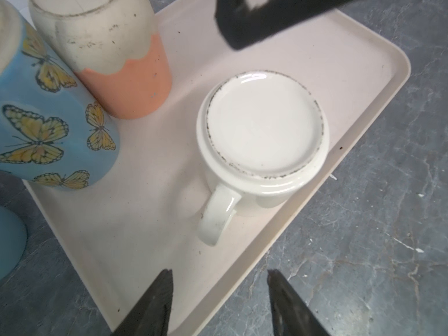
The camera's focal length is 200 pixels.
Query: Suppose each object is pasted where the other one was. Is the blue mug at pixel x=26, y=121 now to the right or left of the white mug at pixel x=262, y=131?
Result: right
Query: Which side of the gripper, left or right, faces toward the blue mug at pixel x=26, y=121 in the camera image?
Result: left
